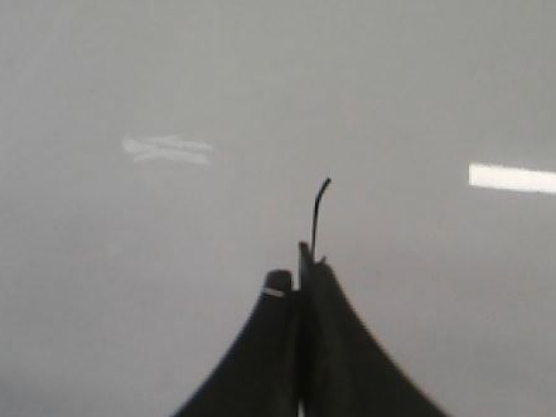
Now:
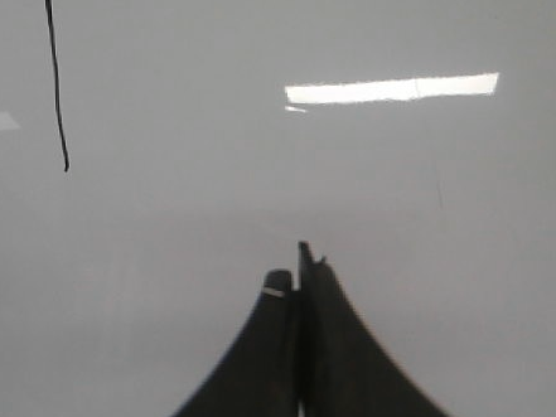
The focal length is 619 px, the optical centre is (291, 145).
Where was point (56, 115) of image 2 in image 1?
hidden
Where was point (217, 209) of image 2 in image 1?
out of view
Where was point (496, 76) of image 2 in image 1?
out of view
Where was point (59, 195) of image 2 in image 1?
hidden
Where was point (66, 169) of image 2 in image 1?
hidden
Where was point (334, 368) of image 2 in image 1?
on the gripper
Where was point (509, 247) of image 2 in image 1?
out of view
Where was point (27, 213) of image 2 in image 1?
hidden
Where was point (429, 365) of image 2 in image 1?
out of view
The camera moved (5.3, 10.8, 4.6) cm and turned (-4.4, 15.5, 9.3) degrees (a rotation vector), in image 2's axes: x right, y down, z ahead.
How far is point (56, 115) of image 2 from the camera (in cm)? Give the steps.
Match in image 1: hidden, so can't triangulate
Estimated depth ≈ 37.0 cm
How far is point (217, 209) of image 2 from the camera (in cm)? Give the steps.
Match in image 1: out of view, so can't triangulate
Estimated depth ≈ 36.4 cm
